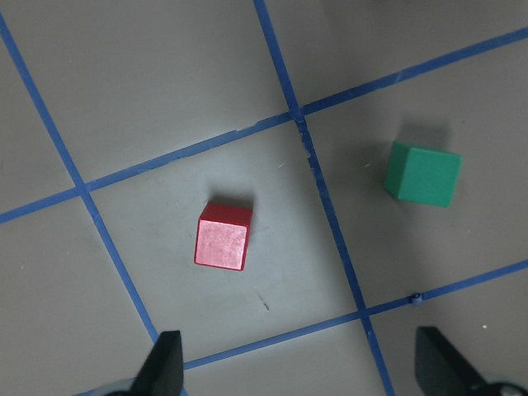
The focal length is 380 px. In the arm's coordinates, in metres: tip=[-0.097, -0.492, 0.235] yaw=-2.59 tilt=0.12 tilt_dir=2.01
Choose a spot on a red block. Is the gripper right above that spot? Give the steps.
Red block: pixel (223, 235)
Going straight down, the gripper lands at: (282, 198)
Offset right in the image ≈ -0.057 m
Offset up in the image ≈ -0.022 m
Image right, in the arm's axes = (cos(yaw), sin(yaw)) = (cos(-2.59), sin(-2.59)) = (-0.852, -0.524)
Image up, in the arm's axes = (-sin(yaw), cos(yaw)) = (0.524, -0.852)
Move = offset right × image right + offset up × image up = -0.057 × (-0.852, -0.524) + (-0.022) × (0.524, -0.852) = (0.037, 0.049) m
Target = tip + move = (-0.097, -0.492) + (0.037, 0.049) = (-0.060, -0.443) m
Distance to move = √(0.037² + 0.049²) = 0.061 m
Lined up (within 0.02 m)? 0.061 ≥ 0.02, so no
